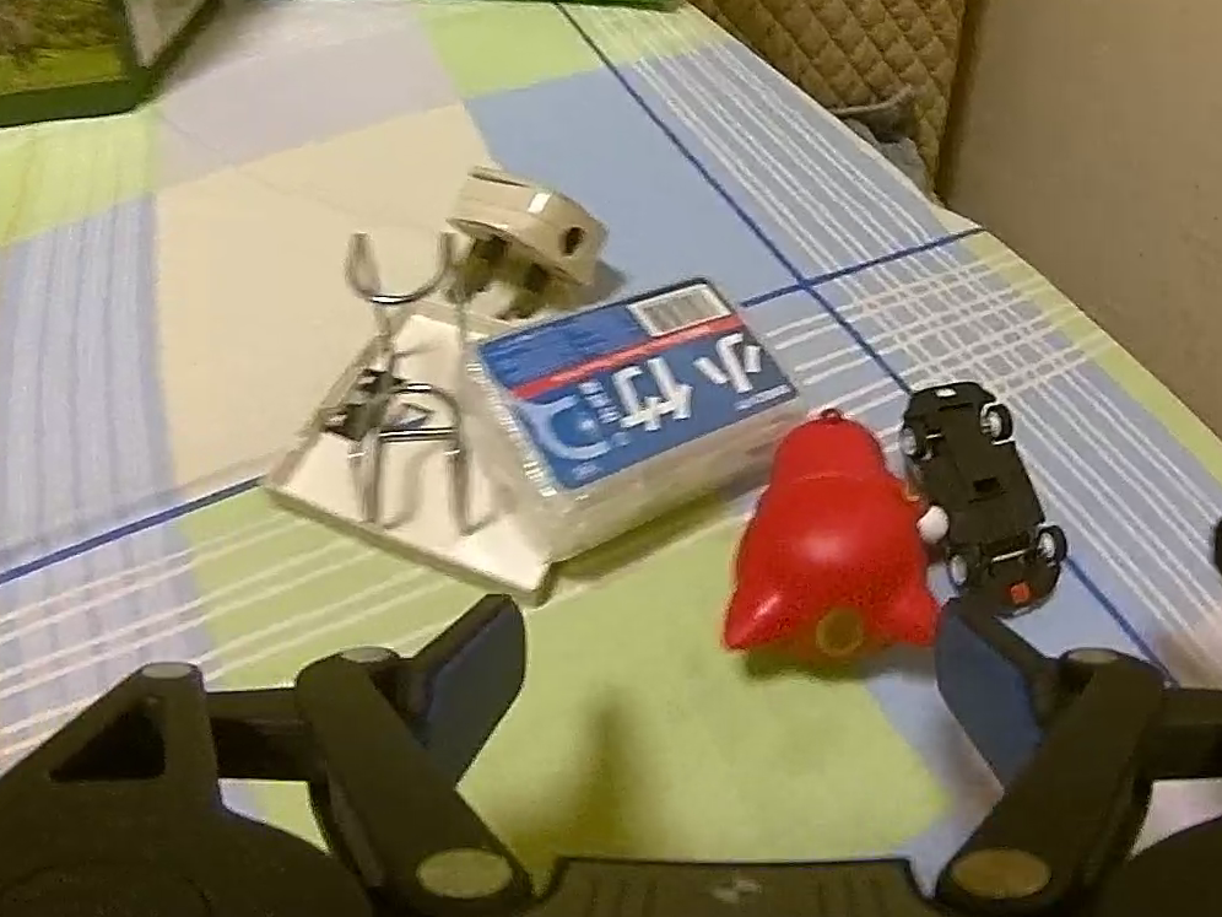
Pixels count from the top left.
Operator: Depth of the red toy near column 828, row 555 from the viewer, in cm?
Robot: 19.9 centimetres from the camera.
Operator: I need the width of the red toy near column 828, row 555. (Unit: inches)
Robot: Around 1.6 inches, I'd say.
